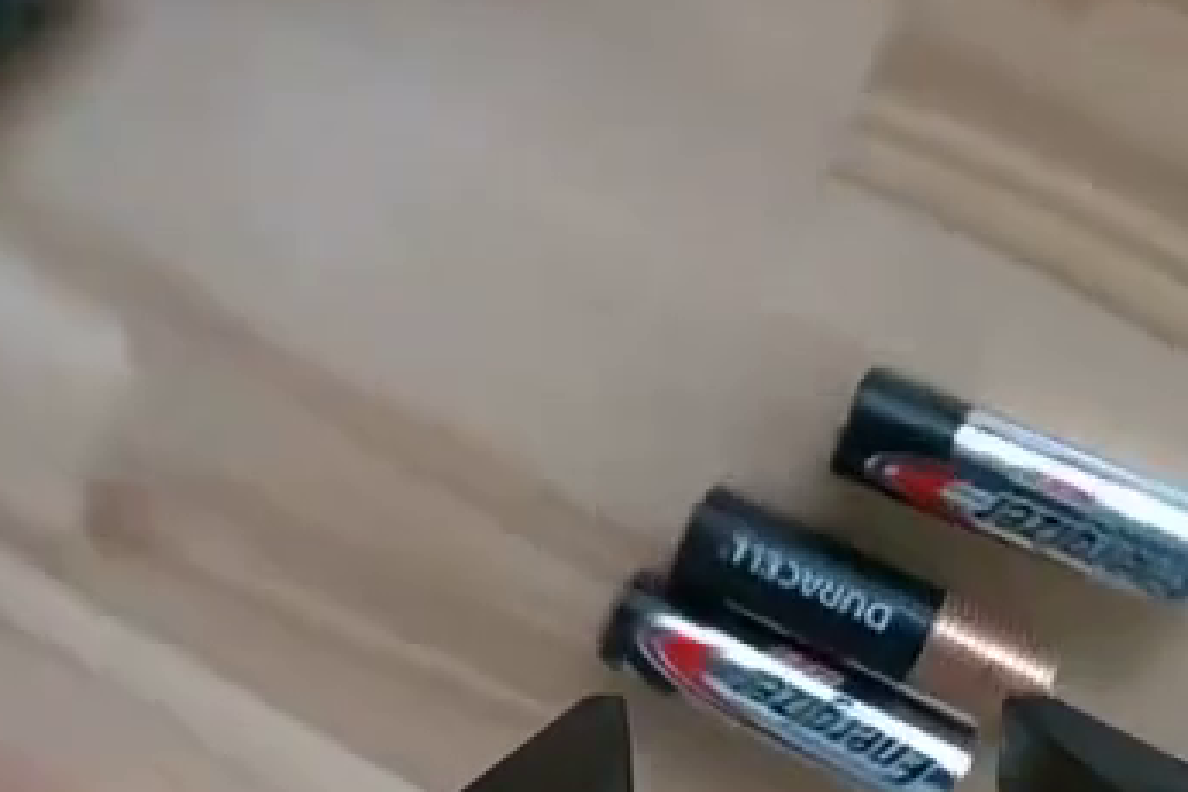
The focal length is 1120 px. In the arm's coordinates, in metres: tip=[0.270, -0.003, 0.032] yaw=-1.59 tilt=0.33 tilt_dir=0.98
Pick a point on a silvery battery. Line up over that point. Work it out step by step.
Silvery battery: at (831, 717)
Spot straight below the gripper: (883, 656)
Offset right in the picture ≈ -0.006 m
Offset up in the picture ≈ -0.008 m
Picture right, in the arm's axes = (cos(yaw), sin(yaw)) = (cos(-1.59), sin(-1.59)) = (-0.019, -1.000)
Picture up, in the arm's axes = (-sin(yaw), cos(yaw)) = (1.000, -0.019)
Move = offset right × picture right + offset up × picture up = -0.006 × (-0.019, -1.000) + (-0.008) × (1.000, -0.019) = (-0.008, 0.006) m
Target = tip + move = (0.270, -0.003) + (-0.008, 0.006) = (0.262, 0.003) m
Distance to move = √((-0.008)² + 0.006²) = 0.010 m
Already lined up (within 0.02 m)? 0.010 < 0.02, so yes
